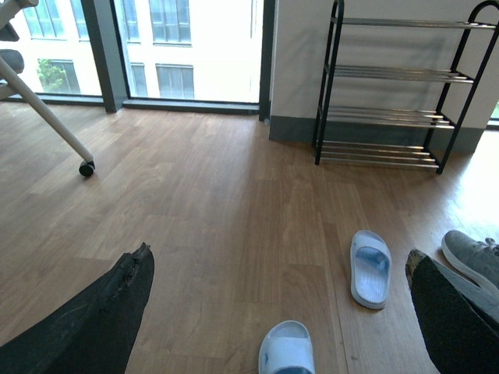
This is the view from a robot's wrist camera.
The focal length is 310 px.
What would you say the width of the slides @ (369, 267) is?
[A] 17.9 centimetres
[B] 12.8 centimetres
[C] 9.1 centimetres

[C]

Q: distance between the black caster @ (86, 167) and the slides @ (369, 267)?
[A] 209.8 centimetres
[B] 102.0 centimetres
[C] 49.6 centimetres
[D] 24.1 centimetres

[B]

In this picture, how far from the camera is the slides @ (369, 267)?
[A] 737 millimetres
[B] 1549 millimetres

[A]

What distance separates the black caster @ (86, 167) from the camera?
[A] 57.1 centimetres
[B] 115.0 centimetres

[B]

